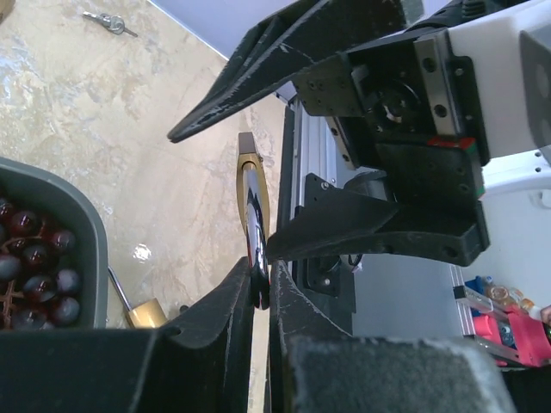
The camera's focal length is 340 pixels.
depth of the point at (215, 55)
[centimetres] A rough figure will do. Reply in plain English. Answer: The point at (215, 55) has a depth from the camera of 53 centimetres.
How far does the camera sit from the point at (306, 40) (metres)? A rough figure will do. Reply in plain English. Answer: The camera sees the point at (306, 40) at a depth of 0.13 metres.
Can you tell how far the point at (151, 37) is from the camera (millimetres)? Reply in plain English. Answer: The depth of the point at (151, 37) is 450 millimetres.
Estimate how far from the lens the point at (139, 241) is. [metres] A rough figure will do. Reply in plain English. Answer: The point at (139, 241) appears at a camera distance of 0.34 metres.
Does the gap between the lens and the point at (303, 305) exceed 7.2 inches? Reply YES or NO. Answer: NO.
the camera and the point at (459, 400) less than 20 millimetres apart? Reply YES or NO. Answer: NO.
